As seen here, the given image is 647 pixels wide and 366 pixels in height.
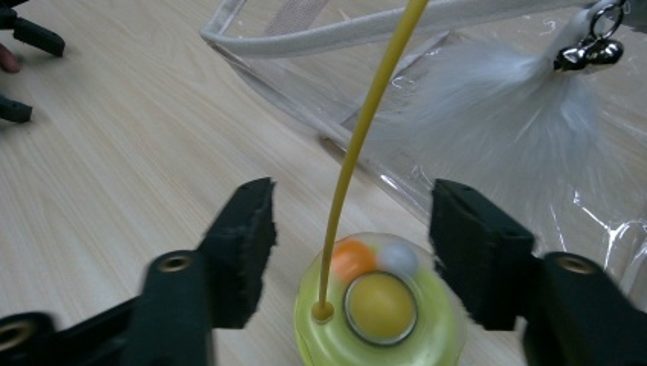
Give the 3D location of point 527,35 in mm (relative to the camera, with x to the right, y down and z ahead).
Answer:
(219, -158, 353)

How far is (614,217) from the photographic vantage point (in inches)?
9.53

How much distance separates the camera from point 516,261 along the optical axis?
0.071m

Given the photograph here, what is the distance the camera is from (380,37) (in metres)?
0.130

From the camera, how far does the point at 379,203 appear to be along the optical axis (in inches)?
10.13

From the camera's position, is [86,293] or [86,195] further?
[86,195]

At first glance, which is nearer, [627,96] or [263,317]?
[263,317]

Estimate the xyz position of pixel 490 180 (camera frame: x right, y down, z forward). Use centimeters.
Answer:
(13.4, -0.2, 26.4)

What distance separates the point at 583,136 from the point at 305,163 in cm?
23.9

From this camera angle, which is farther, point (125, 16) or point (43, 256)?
point (125, 16)

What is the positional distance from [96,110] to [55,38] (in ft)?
0.363

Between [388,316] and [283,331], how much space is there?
0.283 feet

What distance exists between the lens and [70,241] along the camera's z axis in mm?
250

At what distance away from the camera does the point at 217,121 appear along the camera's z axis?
30.8 cm

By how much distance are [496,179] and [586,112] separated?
4.73 inches

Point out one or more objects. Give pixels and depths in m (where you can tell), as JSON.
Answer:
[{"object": "small bell", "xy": [591, 49]}, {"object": "pouch", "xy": [321, 29], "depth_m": 0.135}, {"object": "round toy", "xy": [382, 313], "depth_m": 0.156}]

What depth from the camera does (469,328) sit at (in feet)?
0.686

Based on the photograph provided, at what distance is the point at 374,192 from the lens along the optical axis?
263 mm
